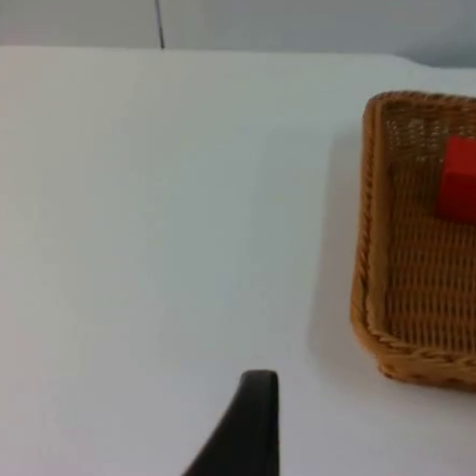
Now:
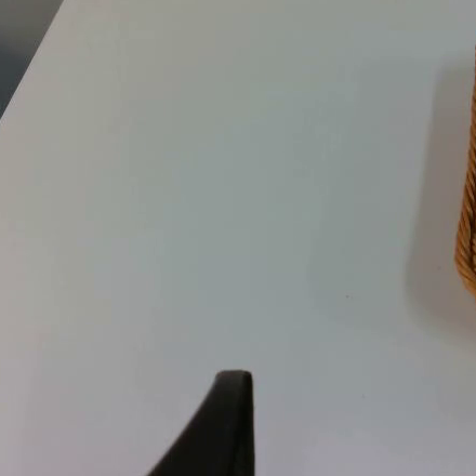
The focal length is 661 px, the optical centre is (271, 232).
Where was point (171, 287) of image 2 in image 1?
[72, 360]
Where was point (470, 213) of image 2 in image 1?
[362, 273]
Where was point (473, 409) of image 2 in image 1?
[375, 465]
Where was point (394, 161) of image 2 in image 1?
[294, 223]
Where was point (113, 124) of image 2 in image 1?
[10, 195]
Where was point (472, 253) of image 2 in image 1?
[365, 312]
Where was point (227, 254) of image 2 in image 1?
[130, 323]
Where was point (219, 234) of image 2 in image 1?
[121, 302]
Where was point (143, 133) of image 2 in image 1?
[42, 203]
